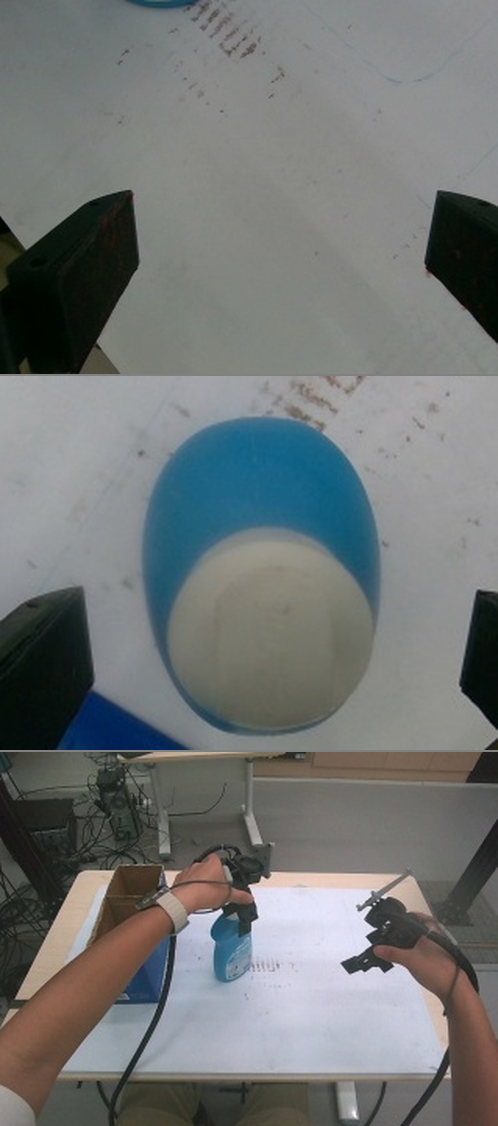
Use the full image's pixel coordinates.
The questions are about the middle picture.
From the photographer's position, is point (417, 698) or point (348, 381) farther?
point (417, 698)

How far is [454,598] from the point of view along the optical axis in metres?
0.273

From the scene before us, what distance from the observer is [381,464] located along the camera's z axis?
0.250 meters

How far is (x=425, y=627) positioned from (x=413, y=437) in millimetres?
114

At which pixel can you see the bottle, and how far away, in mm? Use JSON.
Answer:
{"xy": [263, 580], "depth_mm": 56}

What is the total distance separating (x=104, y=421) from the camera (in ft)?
0.786

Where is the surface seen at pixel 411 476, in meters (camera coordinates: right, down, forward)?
(0.091, -0.048, 0.253)

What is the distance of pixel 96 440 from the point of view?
0.242 metres

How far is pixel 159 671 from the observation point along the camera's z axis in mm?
279

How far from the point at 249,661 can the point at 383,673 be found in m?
0.248

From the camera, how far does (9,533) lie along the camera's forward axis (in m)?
0.254

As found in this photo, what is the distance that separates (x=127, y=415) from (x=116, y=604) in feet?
0.361

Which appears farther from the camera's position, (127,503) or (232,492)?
(127,503)

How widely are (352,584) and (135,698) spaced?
25.2 centimetres

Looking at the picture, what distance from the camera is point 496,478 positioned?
0.255 metres

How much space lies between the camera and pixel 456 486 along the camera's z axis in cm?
25.5

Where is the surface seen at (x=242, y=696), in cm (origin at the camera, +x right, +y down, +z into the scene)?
(-0.1, 1.9, 6.3)

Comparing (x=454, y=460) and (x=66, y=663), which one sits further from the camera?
(x=454, y=460)
